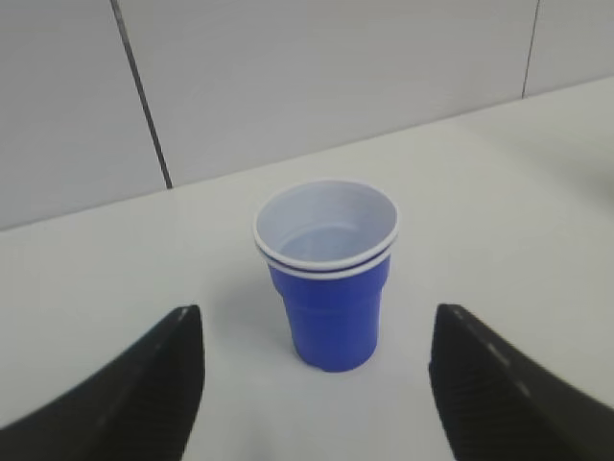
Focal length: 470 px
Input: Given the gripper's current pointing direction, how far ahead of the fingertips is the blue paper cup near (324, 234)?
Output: 14.7 centimetres more.
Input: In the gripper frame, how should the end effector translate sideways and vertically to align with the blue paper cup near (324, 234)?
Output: Move the gripper 0.7 centimetres right and 3.5 centimetres down.
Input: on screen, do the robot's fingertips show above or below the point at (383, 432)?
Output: The robot's fingertips appear above the point at (383, 432) in the picture.
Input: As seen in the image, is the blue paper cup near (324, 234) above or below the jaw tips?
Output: In the image, the blue paper cup near (324, 234) is above the jaw tips.
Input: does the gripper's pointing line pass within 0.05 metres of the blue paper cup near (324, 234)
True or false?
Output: True.
